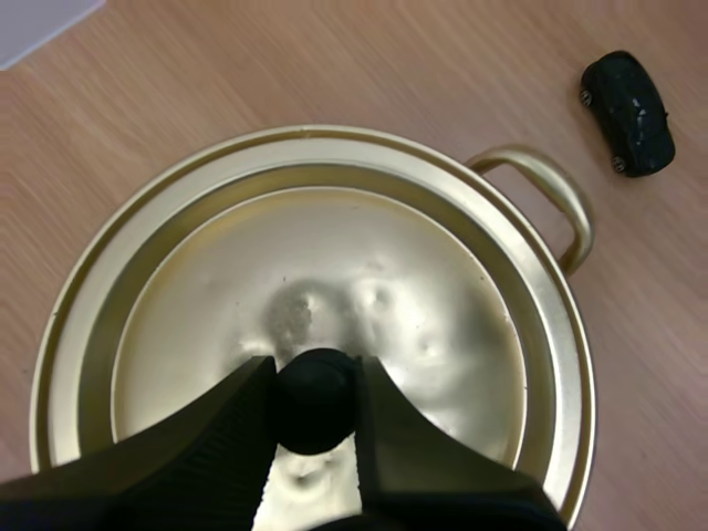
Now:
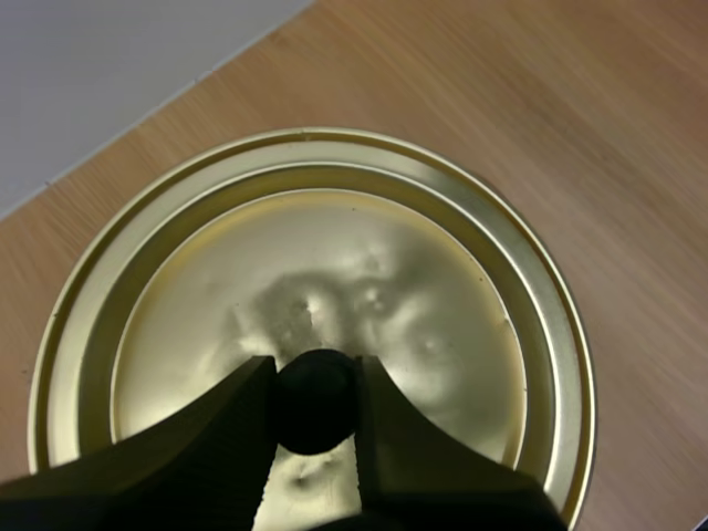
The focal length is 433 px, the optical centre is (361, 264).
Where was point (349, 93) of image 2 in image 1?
[325, 25]
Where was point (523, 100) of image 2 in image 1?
[553, 43]
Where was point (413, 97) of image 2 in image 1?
[411, 35]
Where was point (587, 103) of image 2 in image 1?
[632, 50]
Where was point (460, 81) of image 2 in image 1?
[473, 14]
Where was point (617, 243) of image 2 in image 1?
[665, 233]
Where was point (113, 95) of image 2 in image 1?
out of view
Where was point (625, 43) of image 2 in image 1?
out of view
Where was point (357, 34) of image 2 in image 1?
out of view
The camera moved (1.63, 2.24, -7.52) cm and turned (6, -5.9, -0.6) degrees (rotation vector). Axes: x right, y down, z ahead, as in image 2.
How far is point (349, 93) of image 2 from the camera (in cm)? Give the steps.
Match in image 1: (325, 25)
Lens distortion: small
Corrected for the turn = (325, 25) rotated by (-6, 5.9, 0.6) degrees = (373, 82)
Parallax in x = 373 - 349 = 24 px
Pixels from centre = 373 - 361 = 12 px
Depth = (focal length × move right - pixels from centre × move ahead) / parallax = (433 × 1.63 - 12 × (-7.52)) / 24 = (705.79 - (-90.24)) / 24 = 796.03 / 24 = 33.2 cm
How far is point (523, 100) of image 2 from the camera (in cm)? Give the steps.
Match in image 1: (553, 43)
Lens distortion: small
Corrected for the turn = (553, 43) rotated by (-6, 5.9, 0.6) degrees = (601, 90)
Parallax in x = 601 - 523 = 78 px
Pixels from centre = 601 - 361 = 240 px
Depth = (focal length × move right - pixels from centre × move ahead) / parallax = (433 × 1.63 - 240 × (-7.52)) / 78 = (705.79 - (-1804.8)) / 78 = 2510.59 / 78 = 32.2 cm
